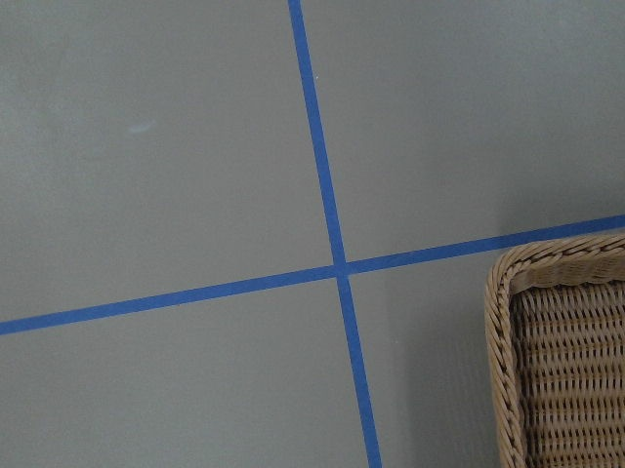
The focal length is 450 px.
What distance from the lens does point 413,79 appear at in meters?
0.382

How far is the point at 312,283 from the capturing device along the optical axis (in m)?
0.373

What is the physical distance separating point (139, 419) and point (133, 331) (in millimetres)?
71

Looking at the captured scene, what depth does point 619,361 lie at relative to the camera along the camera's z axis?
0.351m

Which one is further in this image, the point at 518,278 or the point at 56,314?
the point at 56,314

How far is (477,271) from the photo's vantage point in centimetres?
37.2

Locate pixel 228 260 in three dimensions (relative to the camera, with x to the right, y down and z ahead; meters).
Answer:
(-0.070, 0.021, 0.375)

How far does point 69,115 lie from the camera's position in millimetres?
384

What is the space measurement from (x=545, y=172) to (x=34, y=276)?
0.433 meters

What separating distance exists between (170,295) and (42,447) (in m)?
0.162

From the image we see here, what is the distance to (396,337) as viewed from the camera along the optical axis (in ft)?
1.211

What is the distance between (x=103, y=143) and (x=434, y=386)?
13.40 inches

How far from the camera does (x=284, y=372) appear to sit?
369 millimetres

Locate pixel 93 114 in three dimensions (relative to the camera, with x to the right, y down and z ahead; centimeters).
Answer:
(-18.6, -10.3, 38.4)

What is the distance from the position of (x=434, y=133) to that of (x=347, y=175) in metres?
0.081

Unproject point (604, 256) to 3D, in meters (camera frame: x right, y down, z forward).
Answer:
(0.201, 0.014, 0.310)

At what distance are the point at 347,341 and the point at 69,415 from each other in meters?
0.235

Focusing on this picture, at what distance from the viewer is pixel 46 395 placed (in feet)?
1.218

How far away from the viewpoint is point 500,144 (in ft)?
1.238

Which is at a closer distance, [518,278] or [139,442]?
[518,278]

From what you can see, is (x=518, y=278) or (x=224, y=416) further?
(x=224, y=416)
